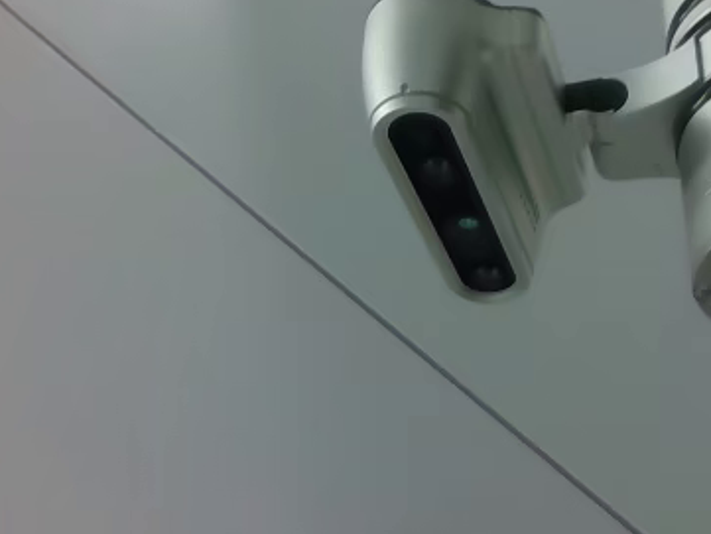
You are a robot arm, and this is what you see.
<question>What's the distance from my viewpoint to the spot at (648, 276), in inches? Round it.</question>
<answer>25 inches</answer>
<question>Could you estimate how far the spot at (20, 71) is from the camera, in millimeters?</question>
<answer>676 millimeters</answer>
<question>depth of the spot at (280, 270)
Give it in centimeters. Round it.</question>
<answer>62 centimeters</answer>
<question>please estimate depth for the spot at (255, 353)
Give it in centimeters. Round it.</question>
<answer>59 centimeters</answer>
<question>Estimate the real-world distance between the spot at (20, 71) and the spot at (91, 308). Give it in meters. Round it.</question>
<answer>0.16 meters</answer>
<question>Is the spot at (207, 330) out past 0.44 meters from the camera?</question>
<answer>yes</answer>
